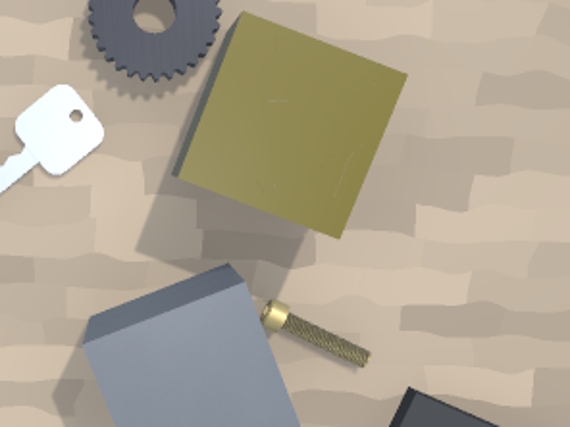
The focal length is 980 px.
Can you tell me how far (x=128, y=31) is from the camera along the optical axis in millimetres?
288

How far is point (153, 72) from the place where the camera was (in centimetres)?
29.0

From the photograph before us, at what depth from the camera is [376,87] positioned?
265mm

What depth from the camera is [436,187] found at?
31.7 cm

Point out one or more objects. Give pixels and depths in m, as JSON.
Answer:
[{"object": "key", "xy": [43, 145], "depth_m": 0.295}, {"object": "cube", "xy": [287, 124], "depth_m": 0.263}, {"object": "bolt", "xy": [312, 333], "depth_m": 0.307}, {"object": "block", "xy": [191, 381], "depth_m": 0.262}]

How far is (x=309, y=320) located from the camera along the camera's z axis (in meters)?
0.31

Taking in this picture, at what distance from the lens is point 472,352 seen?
0.32 meters

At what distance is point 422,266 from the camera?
0.32 meters

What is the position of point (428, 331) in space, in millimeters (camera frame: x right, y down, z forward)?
(44, 37, 319)

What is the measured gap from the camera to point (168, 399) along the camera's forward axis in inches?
10.28
